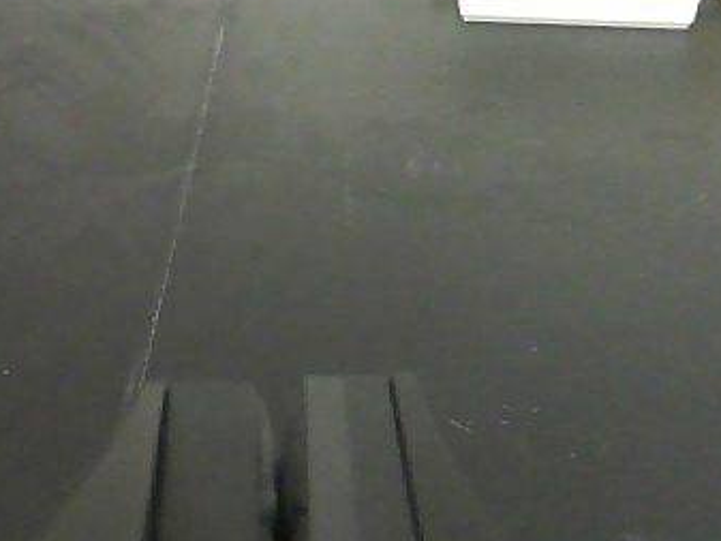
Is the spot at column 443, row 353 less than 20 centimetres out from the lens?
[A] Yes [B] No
B
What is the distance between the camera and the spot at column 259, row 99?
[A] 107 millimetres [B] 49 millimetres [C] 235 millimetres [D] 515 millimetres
D
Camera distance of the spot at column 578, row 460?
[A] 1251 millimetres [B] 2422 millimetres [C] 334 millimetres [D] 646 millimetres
C
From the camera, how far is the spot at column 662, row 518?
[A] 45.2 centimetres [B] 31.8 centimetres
B
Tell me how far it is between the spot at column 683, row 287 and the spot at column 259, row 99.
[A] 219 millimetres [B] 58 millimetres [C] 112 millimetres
A
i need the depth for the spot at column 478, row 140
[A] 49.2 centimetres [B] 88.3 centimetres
A
